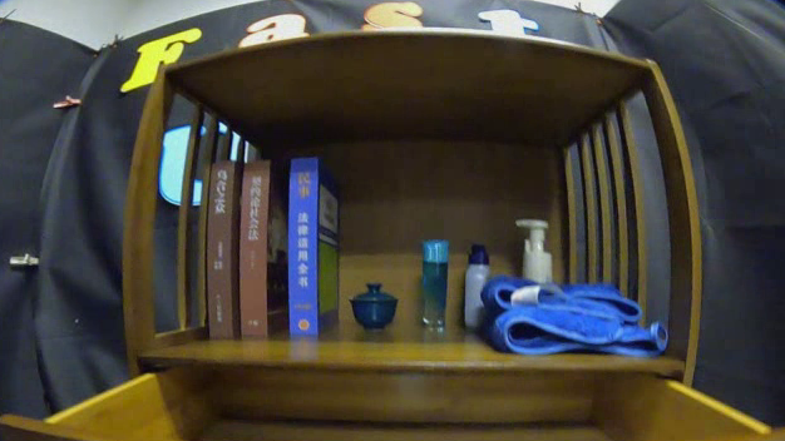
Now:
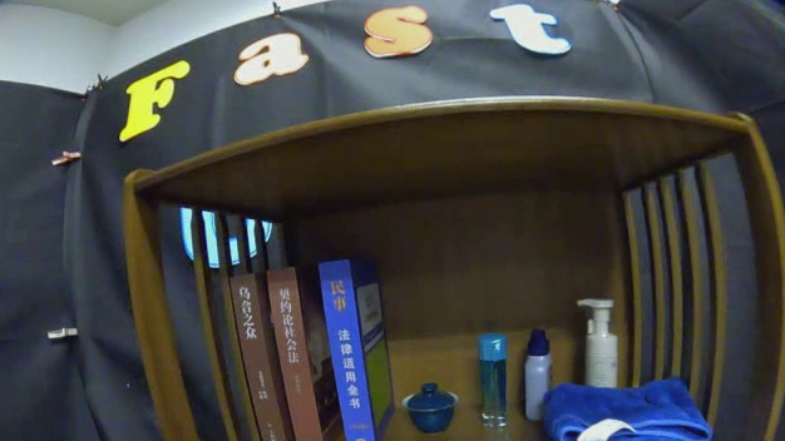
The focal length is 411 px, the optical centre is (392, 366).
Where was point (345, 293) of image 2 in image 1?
[310, 184]
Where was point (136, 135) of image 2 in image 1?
[136, 88]
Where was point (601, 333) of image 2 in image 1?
[536, 250]
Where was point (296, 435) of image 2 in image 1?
[242, 311]
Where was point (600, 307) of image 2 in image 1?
[535, 227]
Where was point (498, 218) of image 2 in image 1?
[452, 161]
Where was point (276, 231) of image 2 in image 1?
[257, 151]
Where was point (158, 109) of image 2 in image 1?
[163, 66]
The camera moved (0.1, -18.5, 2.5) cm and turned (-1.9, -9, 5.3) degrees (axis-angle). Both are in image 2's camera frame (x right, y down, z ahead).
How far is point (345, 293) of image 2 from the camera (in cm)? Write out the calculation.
Same point in image 1: (310, 184)
Lens distortion: too large to triangulate
Depth ≈ 45.8 cm
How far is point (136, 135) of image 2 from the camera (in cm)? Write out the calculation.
Same point in image 1: (136, 88)
Lens distortion: too large to triangulate
Depth ≈ 92.1 cm
